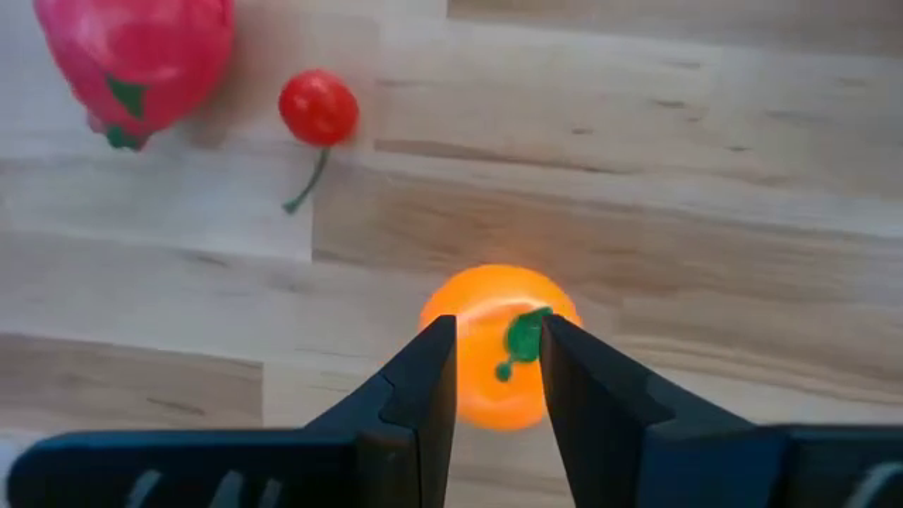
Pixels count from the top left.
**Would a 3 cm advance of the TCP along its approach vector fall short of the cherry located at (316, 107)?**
yes

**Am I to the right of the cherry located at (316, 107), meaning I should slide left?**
yes

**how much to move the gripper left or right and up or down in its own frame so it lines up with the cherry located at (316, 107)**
5.7 cm left, 4.9 cm up

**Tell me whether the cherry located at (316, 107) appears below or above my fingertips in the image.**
above

